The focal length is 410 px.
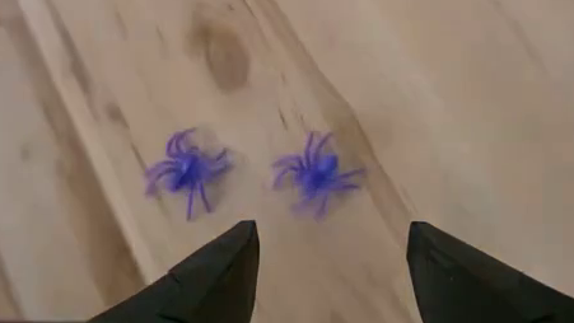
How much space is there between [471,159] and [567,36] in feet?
0.231

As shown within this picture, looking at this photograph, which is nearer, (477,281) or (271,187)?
(477,281)

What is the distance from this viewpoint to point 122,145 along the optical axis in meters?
0.164

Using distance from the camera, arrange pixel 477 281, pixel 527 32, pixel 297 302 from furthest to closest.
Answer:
pixel 527 32 → pixel 297 302 → pixel 477 281

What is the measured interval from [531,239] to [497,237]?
0.013 metres

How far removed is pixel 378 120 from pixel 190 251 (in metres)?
0.089

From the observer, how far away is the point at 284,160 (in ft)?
0.528

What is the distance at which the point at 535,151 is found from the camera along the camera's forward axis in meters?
0.159

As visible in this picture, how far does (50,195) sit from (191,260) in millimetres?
108

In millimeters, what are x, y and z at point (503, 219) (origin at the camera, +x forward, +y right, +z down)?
(154, 83, 22)

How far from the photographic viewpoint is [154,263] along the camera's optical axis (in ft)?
0.503

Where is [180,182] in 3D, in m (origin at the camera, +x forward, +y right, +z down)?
(0.160, -0.041, 0.008)

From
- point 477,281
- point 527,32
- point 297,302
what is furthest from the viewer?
point 527,32

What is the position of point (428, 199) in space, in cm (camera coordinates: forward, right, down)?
(15.6, 5.4, 1.4)

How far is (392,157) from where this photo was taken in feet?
0.526

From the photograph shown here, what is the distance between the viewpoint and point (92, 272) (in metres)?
0.153

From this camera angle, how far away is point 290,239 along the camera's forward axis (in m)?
0.154

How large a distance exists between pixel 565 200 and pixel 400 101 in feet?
0.244

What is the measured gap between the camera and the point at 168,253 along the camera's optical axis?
0.154m

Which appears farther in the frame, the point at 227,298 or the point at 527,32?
the point at 527,32

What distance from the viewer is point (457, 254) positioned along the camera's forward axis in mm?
82

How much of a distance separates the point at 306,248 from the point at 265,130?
0.160ft
